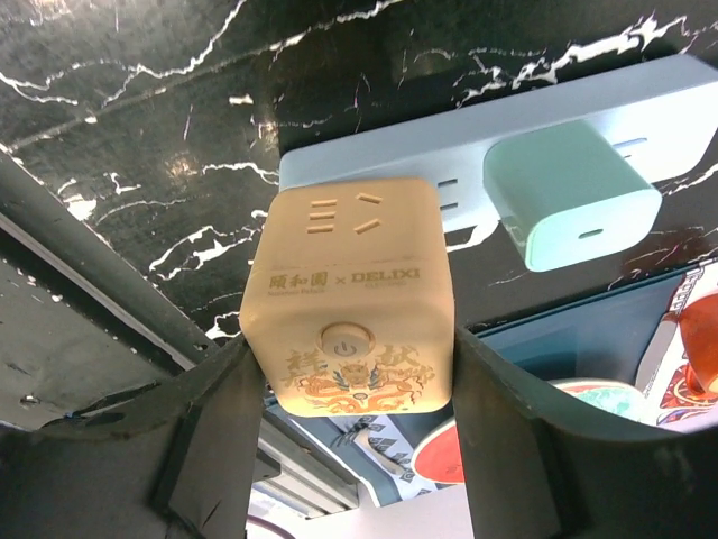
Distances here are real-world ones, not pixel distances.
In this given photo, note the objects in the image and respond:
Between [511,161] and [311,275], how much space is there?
84 millimetres

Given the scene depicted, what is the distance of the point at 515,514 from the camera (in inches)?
3.25

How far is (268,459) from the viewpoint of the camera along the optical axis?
0.418m

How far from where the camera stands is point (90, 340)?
0.819 feet

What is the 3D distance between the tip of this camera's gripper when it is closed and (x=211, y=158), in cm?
9.4

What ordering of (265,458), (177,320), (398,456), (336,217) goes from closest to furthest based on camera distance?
(336,217) → (177,320) → (265,458) → (398,456)

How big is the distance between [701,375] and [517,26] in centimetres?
28.3

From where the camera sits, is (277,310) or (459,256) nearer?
(277,310)

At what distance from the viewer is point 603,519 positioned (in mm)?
58

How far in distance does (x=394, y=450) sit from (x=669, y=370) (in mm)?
272

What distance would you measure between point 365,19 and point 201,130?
0.074 m

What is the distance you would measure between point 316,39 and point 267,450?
1.197ft

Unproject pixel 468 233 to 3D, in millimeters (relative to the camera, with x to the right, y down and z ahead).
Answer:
(56, -22, 234)

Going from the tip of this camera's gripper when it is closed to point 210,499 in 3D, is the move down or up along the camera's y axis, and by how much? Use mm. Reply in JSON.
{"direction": "down", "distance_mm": 28}

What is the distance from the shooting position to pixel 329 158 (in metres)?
0.170

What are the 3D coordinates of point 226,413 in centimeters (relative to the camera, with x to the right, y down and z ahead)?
(-3.2, 3.2, 10.1)

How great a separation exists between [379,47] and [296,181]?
0.056 m

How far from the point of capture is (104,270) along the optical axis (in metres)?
0.224

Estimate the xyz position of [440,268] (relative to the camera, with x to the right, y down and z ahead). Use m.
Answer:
(0.021, -0.001, 0.118)

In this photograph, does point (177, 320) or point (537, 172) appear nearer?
point (537, 172)

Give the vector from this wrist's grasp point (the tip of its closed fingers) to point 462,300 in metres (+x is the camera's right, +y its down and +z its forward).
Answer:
(0.065, -0.003, 0.129)

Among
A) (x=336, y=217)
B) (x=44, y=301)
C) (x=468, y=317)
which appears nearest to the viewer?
(x=336, y=217)

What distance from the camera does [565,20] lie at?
0.521 feet

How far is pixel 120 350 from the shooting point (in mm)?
260

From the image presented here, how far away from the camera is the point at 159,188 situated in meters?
0.185

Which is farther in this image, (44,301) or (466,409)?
(44,301)

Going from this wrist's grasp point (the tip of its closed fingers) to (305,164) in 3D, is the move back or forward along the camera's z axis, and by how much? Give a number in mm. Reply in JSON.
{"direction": "forward", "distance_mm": 21}
